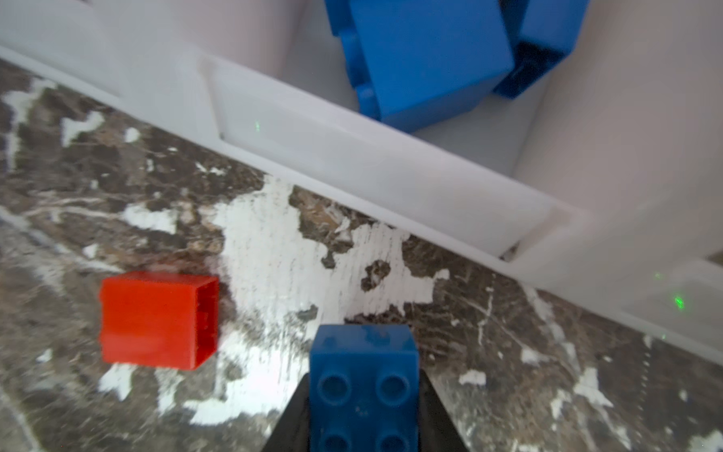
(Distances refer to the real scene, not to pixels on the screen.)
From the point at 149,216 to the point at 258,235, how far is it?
1.92 inches

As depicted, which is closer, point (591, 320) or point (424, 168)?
point (424, 168)

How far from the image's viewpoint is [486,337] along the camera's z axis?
0.113 metres

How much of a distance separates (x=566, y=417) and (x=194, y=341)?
0.155m

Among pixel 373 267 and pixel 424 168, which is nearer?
pixel 424 168

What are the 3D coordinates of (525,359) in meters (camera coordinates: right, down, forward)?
(0.069, 0.053, 0.113)

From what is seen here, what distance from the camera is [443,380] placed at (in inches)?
4.52

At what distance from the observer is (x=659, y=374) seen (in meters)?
0.110

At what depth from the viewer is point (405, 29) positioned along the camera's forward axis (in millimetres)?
76

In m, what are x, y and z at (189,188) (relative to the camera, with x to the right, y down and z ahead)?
(-0.074, -0.015, 0.117)

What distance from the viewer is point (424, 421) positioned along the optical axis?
0.070m

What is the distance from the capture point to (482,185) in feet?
0.219

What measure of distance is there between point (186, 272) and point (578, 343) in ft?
0.554

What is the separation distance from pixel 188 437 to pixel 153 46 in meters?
0.145

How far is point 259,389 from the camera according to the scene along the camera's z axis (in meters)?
0.119

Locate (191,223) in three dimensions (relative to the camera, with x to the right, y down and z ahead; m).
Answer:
(-0.073, -0.001, 0.118)

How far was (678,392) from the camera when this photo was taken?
11.0cm

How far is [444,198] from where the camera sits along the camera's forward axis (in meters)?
0.071

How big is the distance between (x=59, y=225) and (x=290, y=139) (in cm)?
12.6

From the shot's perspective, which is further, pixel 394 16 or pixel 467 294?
pixel 467 294

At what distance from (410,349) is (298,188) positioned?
73 mm
